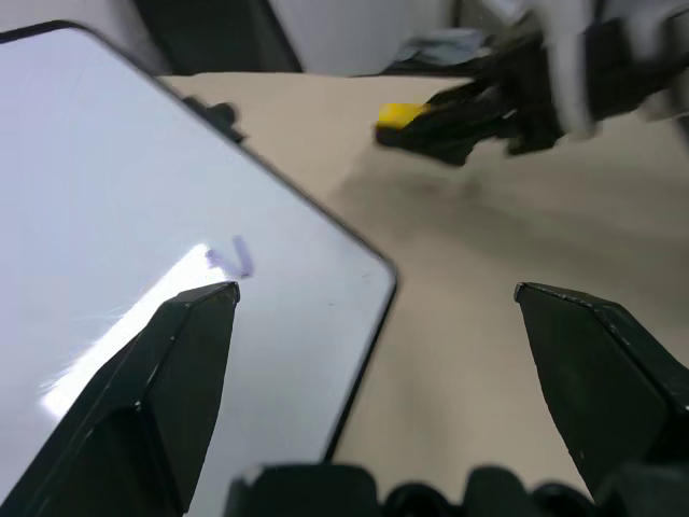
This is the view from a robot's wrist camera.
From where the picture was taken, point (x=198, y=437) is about 0.074 metres away.
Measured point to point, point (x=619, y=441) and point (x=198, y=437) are 0.070 metres apart.
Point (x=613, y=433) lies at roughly 0.068 metres from the camera.
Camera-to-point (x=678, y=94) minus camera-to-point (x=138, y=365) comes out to 0.142 metres.
